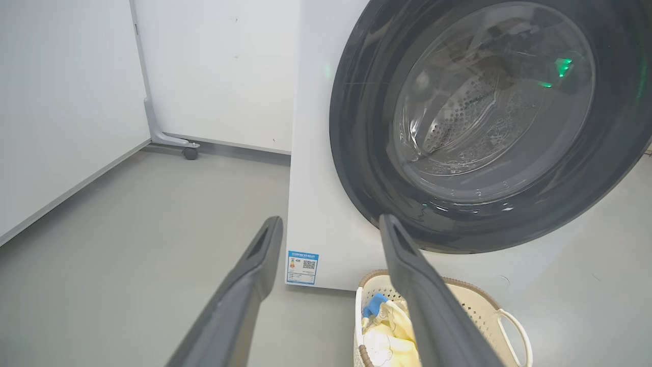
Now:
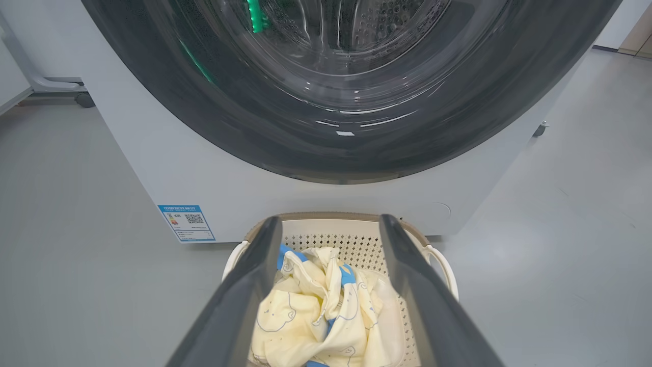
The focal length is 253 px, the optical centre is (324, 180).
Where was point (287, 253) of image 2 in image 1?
[388, 302]
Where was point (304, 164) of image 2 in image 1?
[415, 235]
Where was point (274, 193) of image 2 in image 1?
[376, 253]
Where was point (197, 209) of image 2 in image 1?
[316, 257]
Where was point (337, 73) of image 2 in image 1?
[442, 176]
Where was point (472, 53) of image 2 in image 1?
[537, 177]
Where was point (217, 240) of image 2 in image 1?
[313, 285]
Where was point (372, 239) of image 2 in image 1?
hidden
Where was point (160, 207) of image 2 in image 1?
[289, 252]
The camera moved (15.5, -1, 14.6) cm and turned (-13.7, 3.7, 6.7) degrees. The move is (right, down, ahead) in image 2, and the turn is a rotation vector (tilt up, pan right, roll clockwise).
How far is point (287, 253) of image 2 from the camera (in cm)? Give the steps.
Same point in image 1: (388, 302)
Lens distortion: small
Corrected for the turn = (388, 302) rotated by (13.7, -3.7, -6.7) degrees = (376, 226)
Shift in x = 376 - 287 = 89 px
Pixels from centre = 376 - 324 = 52 px
Depth = (focal length · move right - pixels from centre · move ahead) / shift = (253 · 15.5 - 52 · 14.6) / 89 = (3921.5 - 759.2) / 89 = 3162.3 / 89 = 35.5 cm
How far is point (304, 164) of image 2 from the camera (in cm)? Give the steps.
Same point in image 1: (415, 235)
Lens distortion: small
Corrected for the turn = (415, 235) rotated by (13.7, -3.7, -6.7) degrees = (398, 164)
Shift in x = 398 - 304 = 94 px
Pixels from centre = 398 - 324 = 74 px
Depth = (focal length · move right - pixels from centre · move ahead) / shift = (253 · 15.5 - 74 · 14.6) / 94 = (3921.5 - 1080.4) / 94 = 2841.1 / 94 = 30.2 cm
